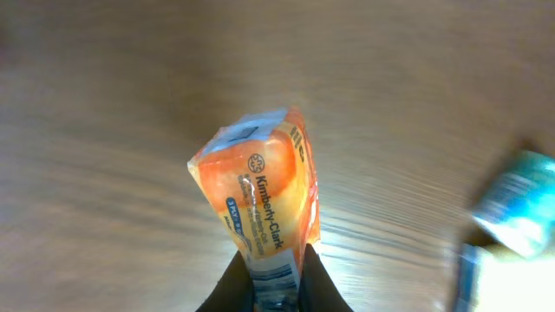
how far from the green pack located at 519,204 are the gripper tips right now -> About 244 millimetres
distance from fingertips to the small orange tissue pack located at 261,185? -> About 47 millimetres
